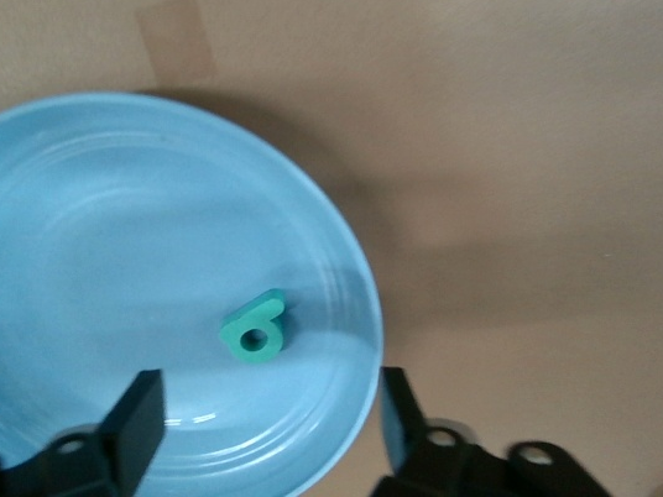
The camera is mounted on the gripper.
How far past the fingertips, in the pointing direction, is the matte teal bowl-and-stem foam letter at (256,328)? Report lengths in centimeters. Approx. 3.8 cm.
